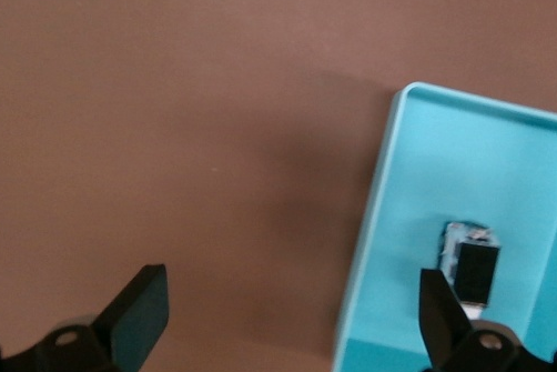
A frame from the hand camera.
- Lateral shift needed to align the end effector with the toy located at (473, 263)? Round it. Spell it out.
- Seventeen centimetres right
